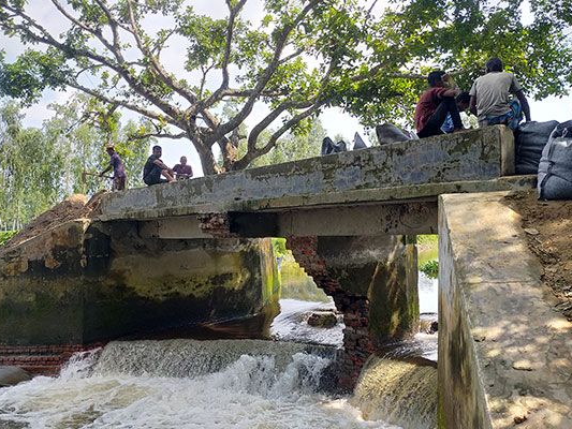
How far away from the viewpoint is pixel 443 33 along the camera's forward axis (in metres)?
10.5

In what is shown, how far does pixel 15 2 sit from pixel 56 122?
22261 mm

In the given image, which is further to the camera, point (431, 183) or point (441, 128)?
point (441, 128)

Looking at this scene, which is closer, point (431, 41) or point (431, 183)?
point (431, 183)

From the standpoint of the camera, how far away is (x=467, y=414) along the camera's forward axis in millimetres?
2360

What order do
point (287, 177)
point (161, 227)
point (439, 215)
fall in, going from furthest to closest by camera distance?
1. point (161, 227)
2. point (287, 177)
3. point (439, 215)

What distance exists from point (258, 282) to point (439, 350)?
30.5ft

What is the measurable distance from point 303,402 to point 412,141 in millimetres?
3926

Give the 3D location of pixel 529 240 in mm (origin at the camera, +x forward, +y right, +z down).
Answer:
(3040, 1594, 173)

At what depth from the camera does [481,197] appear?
3.84 meters

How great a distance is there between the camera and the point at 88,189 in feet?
105

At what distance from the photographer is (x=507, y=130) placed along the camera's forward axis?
4.23 metres

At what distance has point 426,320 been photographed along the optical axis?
9.37 meters

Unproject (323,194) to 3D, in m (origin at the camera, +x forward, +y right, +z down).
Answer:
(5.40, 0.44, -0.24)

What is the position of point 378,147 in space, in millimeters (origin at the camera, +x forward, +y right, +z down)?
(4965, 1004, -734)

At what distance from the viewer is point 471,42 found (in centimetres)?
1029

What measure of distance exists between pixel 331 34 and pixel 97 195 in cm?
751

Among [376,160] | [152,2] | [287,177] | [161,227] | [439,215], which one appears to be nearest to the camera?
[439,215]

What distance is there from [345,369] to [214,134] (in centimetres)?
959

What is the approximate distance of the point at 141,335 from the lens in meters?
9.58

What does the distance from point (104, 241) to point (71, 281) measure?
1037 millimetres

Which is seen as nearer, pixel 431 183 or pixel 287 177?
pixel 431 183

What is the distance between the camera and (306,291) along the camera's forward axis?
1591 cm
